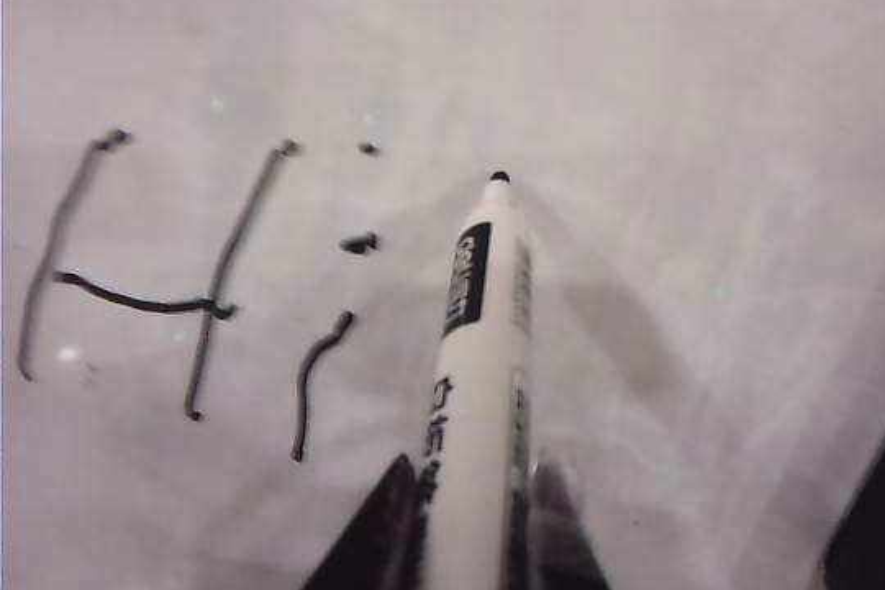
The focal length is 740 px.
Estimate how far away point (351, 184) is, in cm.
18.2
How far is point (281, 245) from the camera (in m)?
0.189
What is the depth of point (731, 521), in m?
0.190
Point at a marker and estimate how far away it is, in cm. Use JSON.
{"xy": [476, 438], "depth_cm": 10.0}
